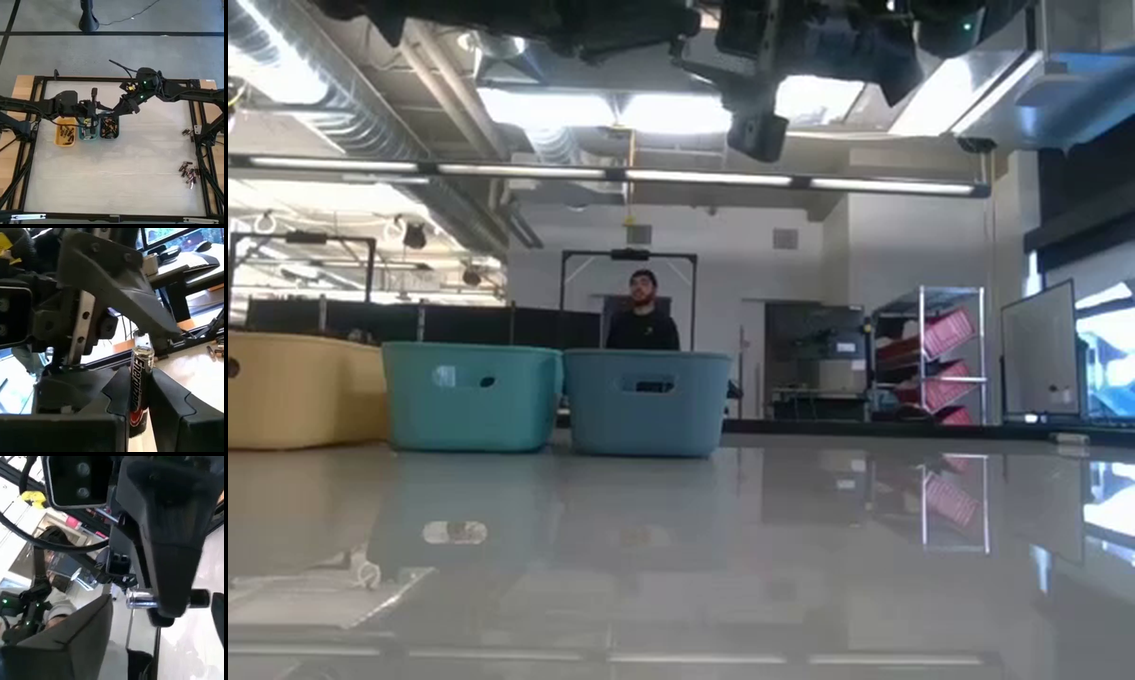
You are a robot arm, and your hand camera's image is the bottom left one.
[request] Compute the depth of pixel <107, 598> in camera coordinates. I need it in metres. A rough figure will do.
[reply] 0.10 m.
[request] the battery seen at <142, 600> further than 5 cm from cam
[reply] Yes.
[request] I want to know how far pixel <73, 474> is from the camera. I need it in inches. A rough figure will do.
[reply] 6 in.
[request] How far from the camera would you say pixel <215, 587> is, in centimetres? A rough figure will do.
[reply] 45 cm.
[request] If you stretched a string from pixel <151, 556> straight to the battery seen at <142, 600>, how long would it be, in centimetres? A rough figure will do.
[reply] 2 cm.
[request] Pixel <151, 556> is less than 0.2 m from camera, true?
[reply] Yes.
